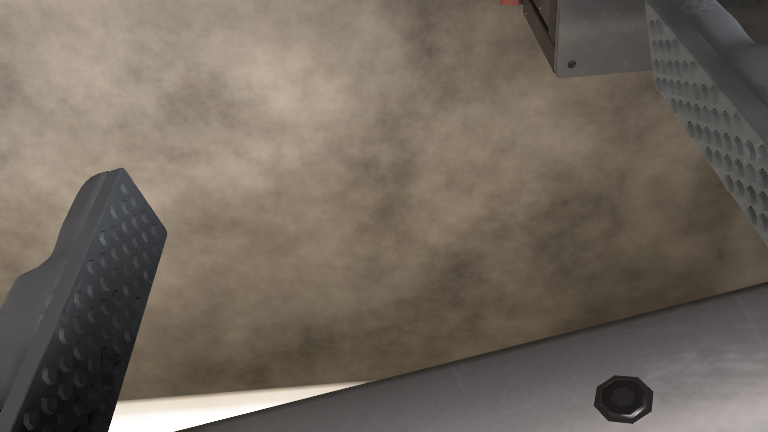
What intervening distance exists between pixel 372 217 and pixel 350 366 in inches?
17.19

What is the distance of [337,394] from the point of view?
0.072 metres

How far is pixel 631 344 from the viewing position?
2.56 inches

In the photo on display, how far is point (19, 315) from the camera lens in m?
0.124

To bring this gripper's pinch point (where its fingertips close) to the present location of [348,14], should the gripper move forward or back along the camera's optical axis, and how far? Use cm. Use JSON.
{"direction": "forward", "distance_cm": 107.1}

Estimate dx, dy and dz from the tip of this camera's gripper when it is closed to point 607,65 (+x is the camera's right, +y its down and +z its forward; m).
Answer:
(0.296, -0.180, 0.814)

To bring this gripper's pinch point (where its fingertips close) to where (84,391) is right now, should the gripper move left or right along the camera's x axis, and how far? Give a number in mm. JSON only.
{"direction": "left", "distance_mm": 50}

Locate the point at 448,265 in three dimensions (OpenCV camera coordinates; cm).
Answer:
(13.7, 10.5, 155.0)

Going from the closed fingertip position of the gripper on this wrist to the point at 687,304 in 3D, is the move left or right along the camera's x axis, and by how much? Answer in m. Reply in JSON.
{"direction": "right", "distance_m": 0.028}

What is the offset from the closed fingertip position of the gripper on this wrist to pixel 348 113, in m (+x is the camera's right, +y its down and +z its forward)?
(-0.065, -0.168, 1.179)

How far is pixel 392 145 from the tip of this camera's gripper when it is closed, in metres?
1.226

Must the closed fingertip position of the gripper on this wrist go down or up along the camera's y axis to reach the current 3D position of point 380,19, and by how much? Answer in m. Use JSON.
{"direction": "up", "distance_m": 0.312}

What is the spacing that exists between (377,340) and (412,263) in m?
0.239

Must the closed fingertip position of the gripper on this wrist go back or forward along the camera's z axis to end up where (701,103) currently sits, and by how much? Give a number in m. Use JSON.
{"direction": "back", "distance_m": 0.032}

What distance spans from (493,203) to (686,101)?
1.340 m

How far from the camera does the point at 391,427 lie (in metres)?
0.067

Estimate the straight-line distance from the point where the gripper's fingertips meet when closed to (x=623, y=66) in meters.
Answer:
0.893

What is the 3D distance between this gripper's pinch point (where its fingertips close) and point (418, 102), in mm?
1187

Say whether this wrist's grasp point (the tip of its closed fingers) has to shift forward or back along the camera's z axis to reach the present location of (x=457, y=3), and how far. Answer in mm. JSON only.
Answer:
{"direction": "forward", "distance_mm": 1065}

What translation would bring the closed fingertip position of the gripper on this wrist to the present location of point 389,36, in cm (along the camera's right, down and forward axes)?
(1.0, -28.8, 109.5)
